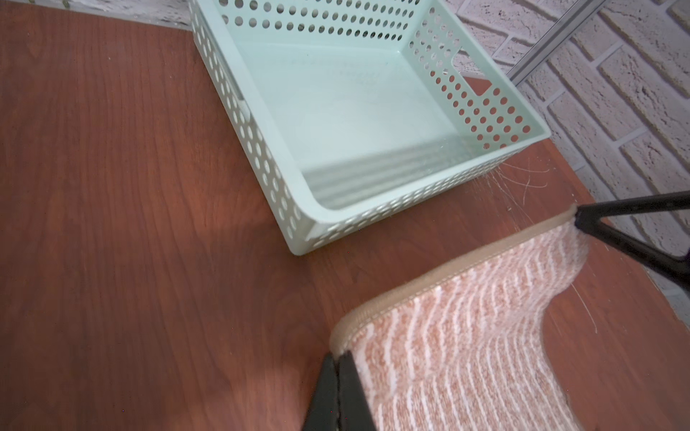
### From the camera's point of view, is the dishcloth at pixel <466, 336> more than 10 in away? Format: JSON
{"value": false}

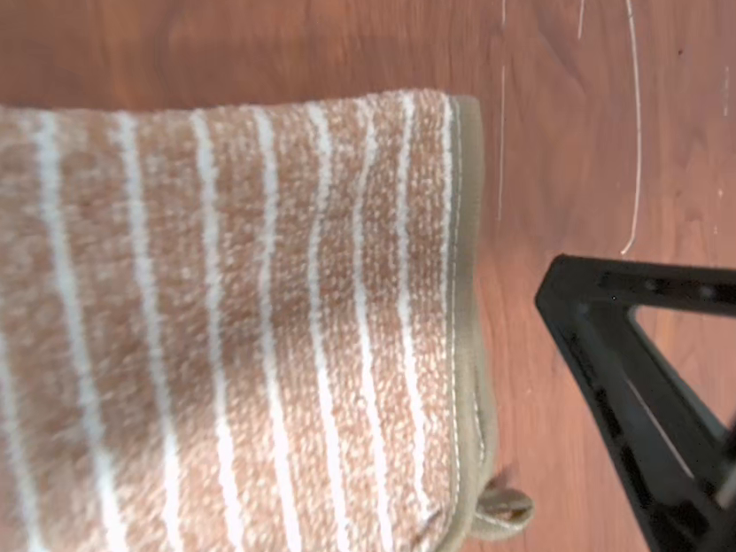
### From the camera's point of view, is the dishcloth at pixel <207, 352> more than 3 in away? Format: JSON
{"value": true}

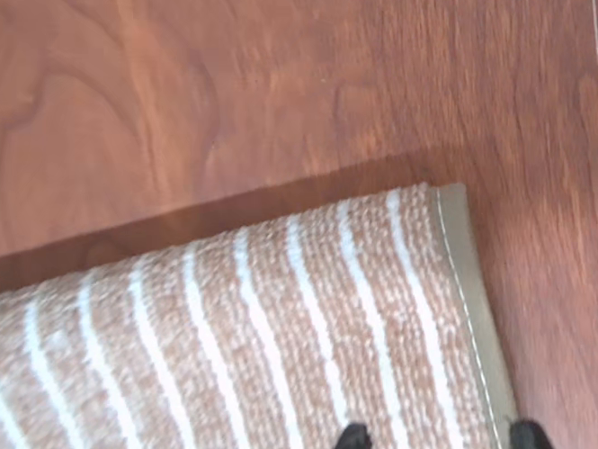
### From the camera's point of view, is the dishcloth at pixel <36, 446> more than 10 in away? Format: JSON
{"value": false}

